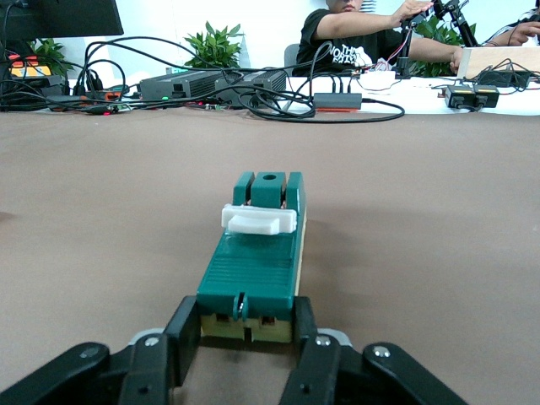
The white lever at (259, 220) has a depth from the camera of 17 centimetres.
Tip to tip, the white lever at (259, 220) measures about 4 centimetres.
